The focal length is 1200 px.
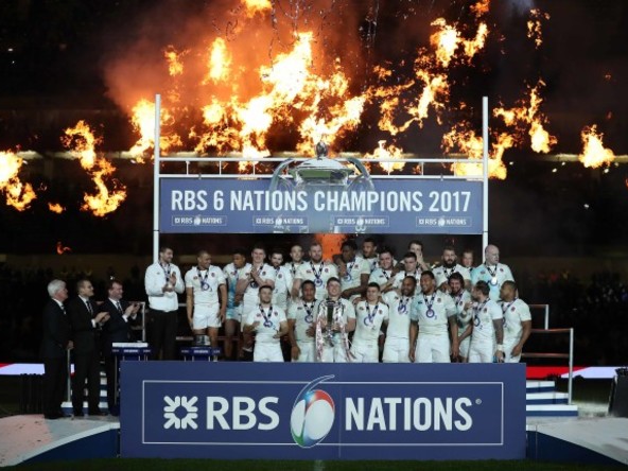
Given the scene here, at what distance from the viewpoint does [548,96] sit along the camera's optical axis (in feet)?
108

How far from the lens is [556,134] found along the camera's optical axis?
32721 mm

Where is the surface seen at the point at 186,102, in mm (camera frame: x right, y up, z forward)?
(-3186, 3319, 29921)

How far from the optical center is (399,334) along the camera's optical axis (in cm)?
1626

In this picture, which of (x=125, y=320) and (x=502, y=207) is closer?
(x=125, y=320)

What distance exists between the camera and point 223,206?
16646mm

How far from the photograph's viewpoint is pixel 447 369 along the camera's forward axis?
13884 mm

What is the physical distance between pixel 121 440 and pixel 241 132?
59.6 ft

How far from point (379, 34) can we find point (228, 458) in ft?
59.6

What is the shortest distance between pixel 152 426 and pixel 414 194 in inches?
202

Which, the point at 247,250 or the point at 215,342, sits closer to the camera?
the point at 215,342

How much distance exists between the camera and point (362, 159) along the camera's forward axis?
15661mm

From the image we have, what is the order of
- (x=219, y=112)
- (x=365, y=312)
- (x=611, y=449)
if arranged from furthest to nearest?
1. (x=219, y=112)
2. (x=365, y=312)
3. (x=611, y=449)

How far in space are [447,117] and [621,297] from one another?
7673mm

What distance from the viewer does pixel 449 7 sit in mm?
29501

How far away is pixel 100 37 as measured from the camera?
32557 mm

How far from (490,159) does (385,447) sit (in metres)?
18.3

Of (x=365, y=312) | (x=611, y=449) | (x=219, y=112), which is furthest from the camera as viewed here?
(x=219, y=112)

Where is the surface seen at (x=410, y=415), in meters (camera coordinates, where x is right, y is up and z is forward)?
(1.11, -2.07, 13.82)

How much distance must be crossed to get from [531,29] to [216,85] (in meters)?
8.68

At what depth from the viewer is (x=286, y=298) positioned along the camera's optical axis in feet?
57.3

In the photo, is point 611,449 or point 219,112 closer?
point 611,449

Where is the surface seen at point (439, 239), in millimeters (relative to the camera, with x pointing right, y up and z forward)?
(3353, -99, 31985)
